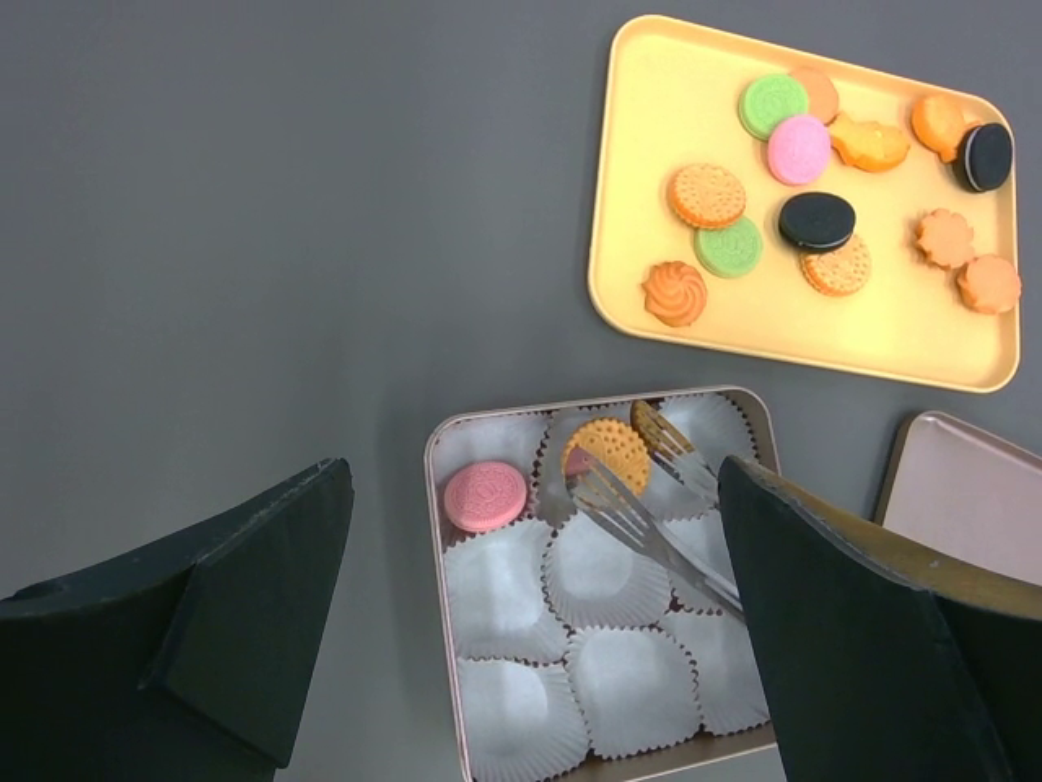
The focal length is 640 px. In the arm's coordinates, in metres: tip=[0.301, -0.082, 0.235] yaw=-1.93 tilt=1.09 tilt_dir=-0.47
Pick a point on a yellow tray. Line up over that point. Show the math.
Yellow tray: pixel (678, 74)
Going straight down, the gripper lands at: (462, 503)
Offset right in the image ≈ 0.137 m
Offset up in the image ≈ 0.281 m
Image right, in the arm's axes = (cos(yaw), sin(yaw)) = (cos(-1.93), sin(-1.93)) = (-0.352, -0.936)
Image up, in the arm's axes = (-sin(yaw), cos(yaw)) = (0.936, -0.352)
Move = offset right × image right + offset up × image up = 0.137 × (-0.352, -0.936) + 0.281 × (0.936, -0.352) = (0.215, -0.227) m
New position = tip + move = (0.301, -0.082) + (0.215, -0.227) = (0.516, -0.309) m
Distance to move = √(0.215² + (-0.227)²) = 0.313 m
Lined up before moving (within 0.02 m)? 0.313 ≥ 0.02, so no
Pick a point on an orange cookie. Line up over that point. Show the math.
Orange cookie: pixel (707, 194)
Going straight down, the gripper lands at: (462, 503)
Offset right in the image ≈ 0.148 m
Offset up in the image ≈ 0.189 m
Image right, in the arm's axes = (cos(yaw), sin(yaw)) = (cos(-1.93), sin(-1.93)) = (-0.352, -0.936)
Image up, in the arm's axes = (-sin(yaw), cos(yaw)) = (0.936, -0.352)
Move = offset right × image right + offset up × image up = 0.148 × (-0.352, -0.936) + 0.189 × (0.936, -0.352) = (0.125, -0.205) m
New position = tip + move = (0.301, -0.082) + (0.125, -0.205) = (0.426, -0.287) m
Distance to move = √(0.125² + (-0.205)²) = 0.240 m
Lined up before moving (within 0.02 m)? 0.240 ≥ 0.02, so no
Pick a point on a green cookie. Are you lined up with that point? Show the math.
Green cookie: pixel (728, 251)
Going straight down, the gripper lands at: (462, 503)
Offset right in the image ≈ 0.164 m
Offset up in the image ≈ 0.157 m
Image right, in the arm's axes = (cos(yaw), sin(yaw)) = (cos(-1.93), sin(-1.93)) = (-0.352, -0.936)
Image up, in the arm's axes = (-sin(yaw), cos(yaw)) = (0.936, -0.352)
Move = offset right × image right + offset up × image up = 0.164 × (-0.352, -0.936) + 0.157 × (0.936, -0.352) = (0.089, -0.209) m
New position = tip + move = (0.301, -0.082) + (0.089, -0.209) = (0.390, -0.291) m
Distance to move = √(0.089² + (-0.209)²) = 0.227 m
Lined up (within 0.02 m)? 0.227 ≥ 0.02, so no
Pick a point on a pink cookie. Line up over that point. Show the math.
Pink cookie: pixel (798, 147)
Going straight down, the gripper lands at: (462, 503)
Offset right in the image ≈ 0.213 m
Offset up in the image ≈ 0.229 m
Image right, in the arm's axes = (cos(yaw), sin(yaw)) = (cos(-1.93), sin(-1.93)) = (-0.352, -0.936)
Image up, in the arm's axes = (-sin(yaw), cos(yaw)) = (0.936, -0.352)
Move = offset right × image right + offset up × image up = 0.213 × (-0.352, -0.936) + 0.229 × (0.936, -0.352) = (0.139, -0.280) m
New position = tip + move = (0.301, -0.082) + (0.139, -0.280) = (0.440, -0.362) m
Distance to move = √(0.139² + (-0.280)²) = 0.313 m
Lined up before moving (within 0.02 m)? 0.313 ≥ 0.02, so no
